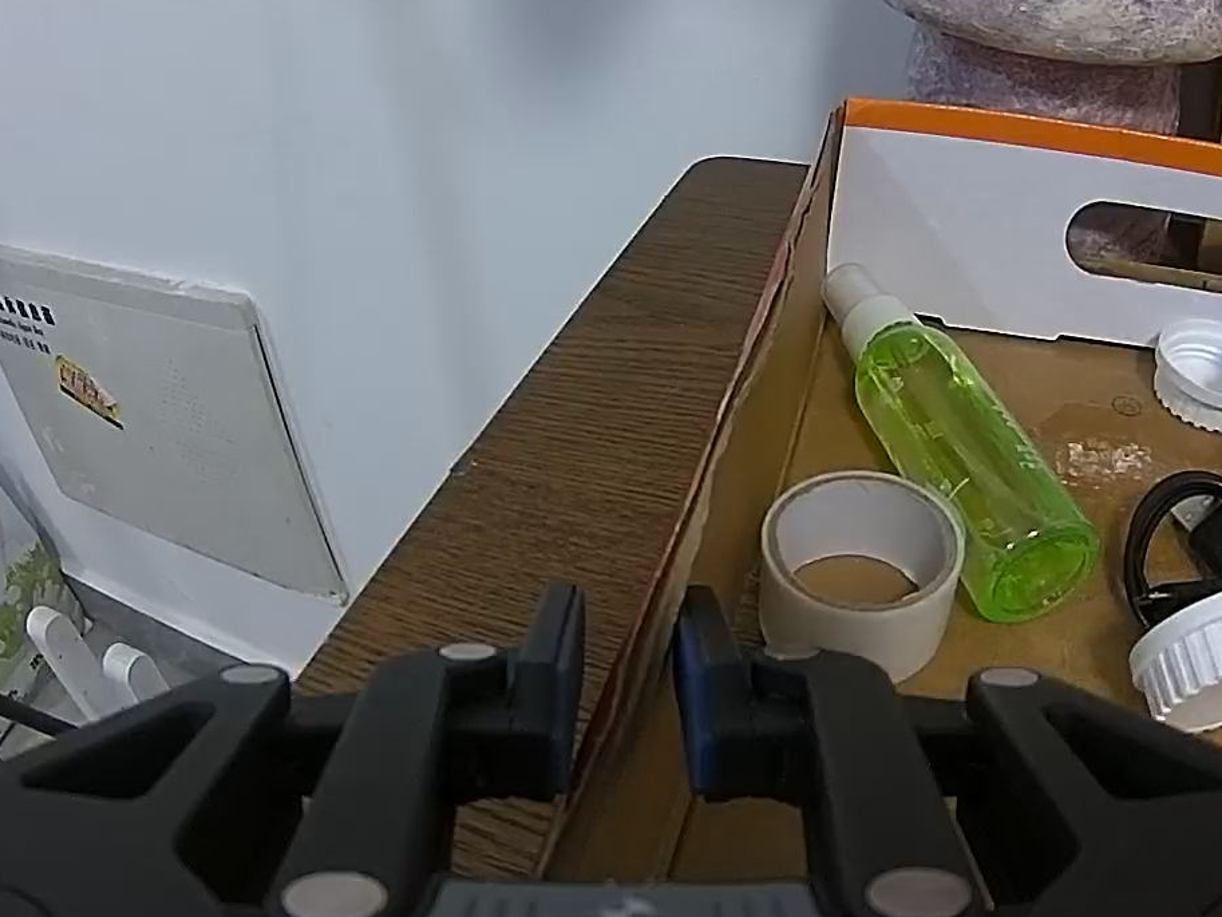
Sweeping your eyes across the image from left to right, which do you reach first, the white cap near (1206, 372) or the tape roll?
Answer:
The tape roll.
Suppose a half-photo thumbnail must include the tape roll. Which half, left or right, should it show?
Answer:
Right.
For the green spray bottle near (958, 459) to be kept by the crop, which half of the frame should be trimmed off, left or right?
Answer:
Left.
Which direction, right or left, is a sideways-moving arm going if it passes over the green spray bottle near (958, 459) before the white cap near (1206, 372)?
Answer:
Right.
